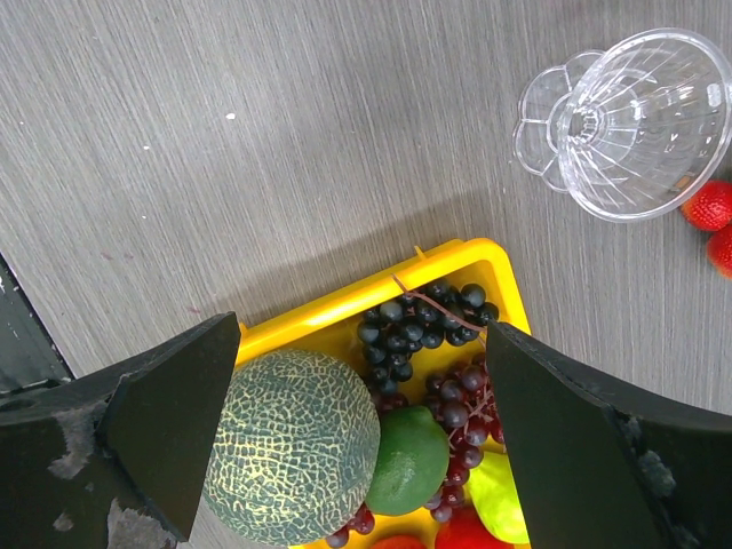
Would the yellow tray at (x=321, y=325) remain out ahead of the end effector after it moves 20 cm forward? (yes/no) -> no
